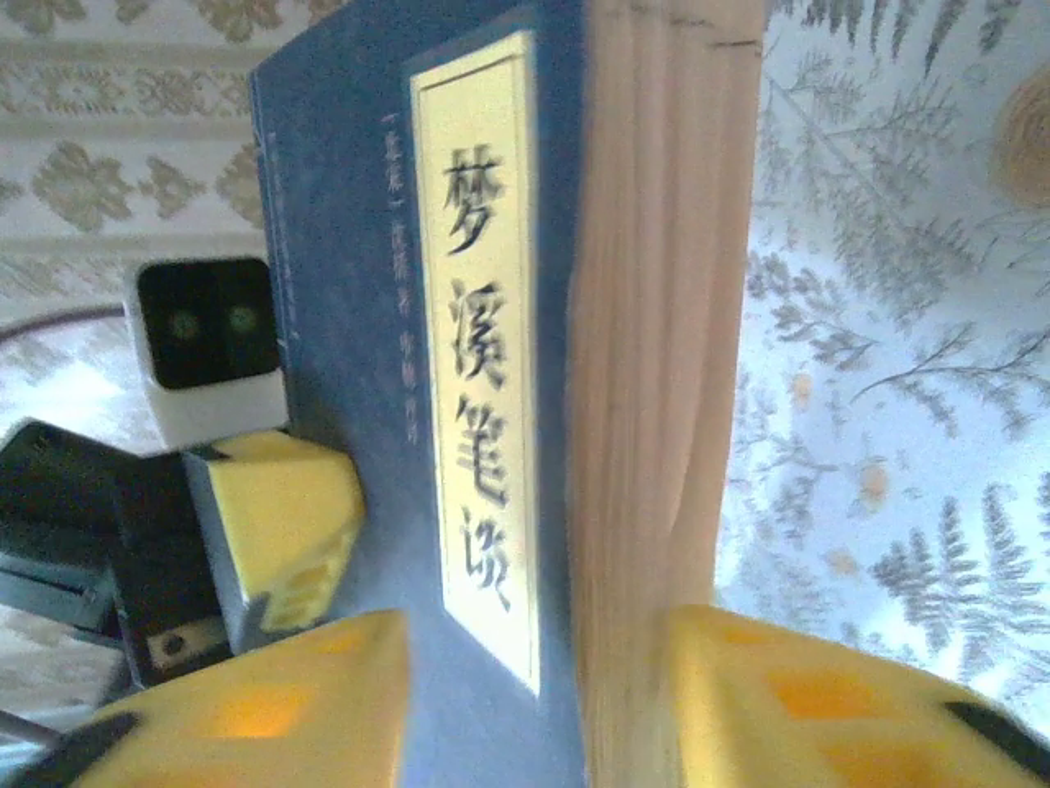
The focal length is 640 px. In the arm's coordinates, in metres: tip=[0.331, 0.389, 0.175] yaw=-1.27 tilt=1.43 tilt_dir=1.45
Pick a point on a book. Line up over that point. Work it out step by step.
Book: at (486, 189)
Where the gripper would land: (543, 637)
Error right in the image ≈ 0.003 m
Error up in the image ≈ 0.064 m
Image right, in the arm's axes = (cos(yaw), sin(yaw)) = (cos(-1.27), sin(-1.27)) = (0.296, -0.955)
Image up, in the arm's axes = (-sin(yaw), cos(yaw)) = (0.955, 0.296)
Move = error right × image right + error up × image up = 0.003 × (0.296, -0.955) + 0.064 × (0.955, 0.296) = (0.062, 0.016) m
Target = tip + move = (0.331, 0.389) + (0.062, 0.016) = (0.393, 0.405) m
Distance to move = √(0.062² + 0.016²) = 0.064 m
Lined up before moving (within 0.02 m)? 0.064 ≥ 0.02, so no
